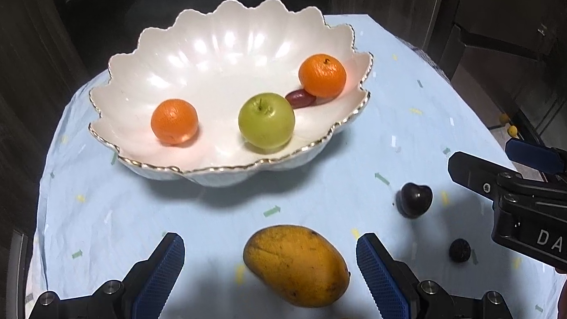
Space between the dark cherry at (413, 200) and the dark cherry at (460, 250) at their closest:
3.7 cm
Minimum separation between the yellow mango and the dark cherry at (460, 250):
9.8 cm
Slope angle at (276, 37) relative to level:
47 deg
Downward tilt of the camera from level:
55 deg
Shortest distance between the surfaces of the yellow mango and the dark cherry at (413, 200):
7.4 cm
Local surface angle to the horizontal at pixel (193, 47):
44 deg
